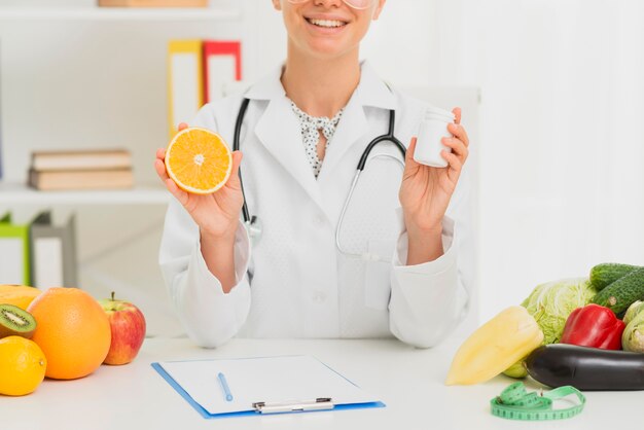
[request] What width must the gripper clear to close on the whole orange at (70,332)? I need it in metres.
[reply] 0.1
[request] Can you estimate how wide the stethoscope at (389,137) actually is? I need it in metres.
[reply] 0.2
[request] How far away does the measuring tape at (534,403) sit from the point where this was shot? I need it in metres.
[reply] 1.4
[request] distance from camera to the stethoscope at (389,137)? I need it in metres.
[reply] 2.0
